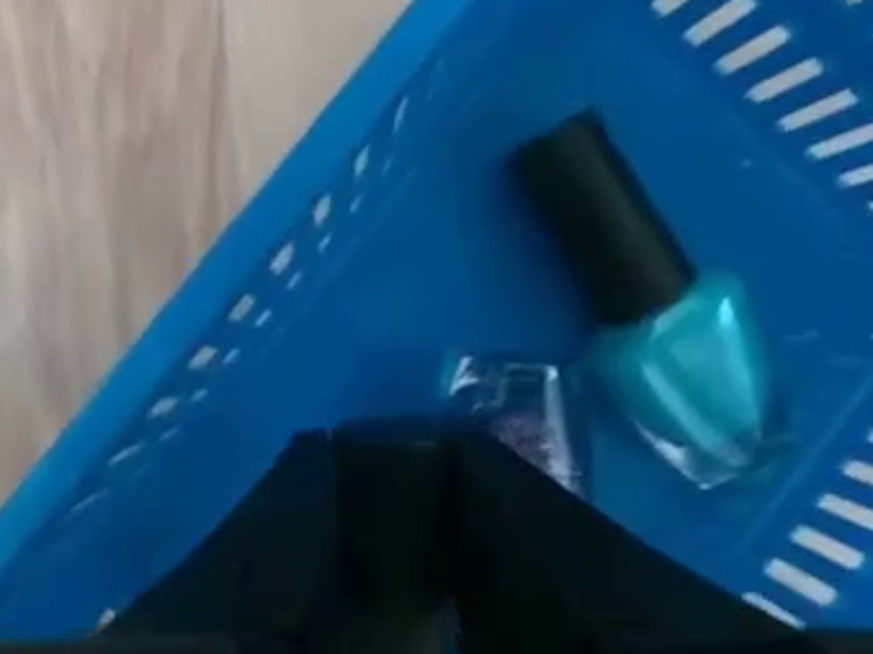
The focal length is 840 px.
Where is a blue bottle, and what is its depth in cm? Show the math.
Position in the image: (678, 348)
Edges: (587, 117), (723, 481)
Apparent size = √((723 − 587)² + (481 − 117)²) = 389 px
Real size ≈ 6.5 cm
Depth = focal length × real size ÷ apparent size = 840 × 6.5 ÷ 389 = 14.0 cm
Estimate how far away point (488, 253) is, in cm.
14.1
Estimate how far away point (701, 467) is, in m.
0.138
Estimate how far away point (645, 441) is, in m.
0.144
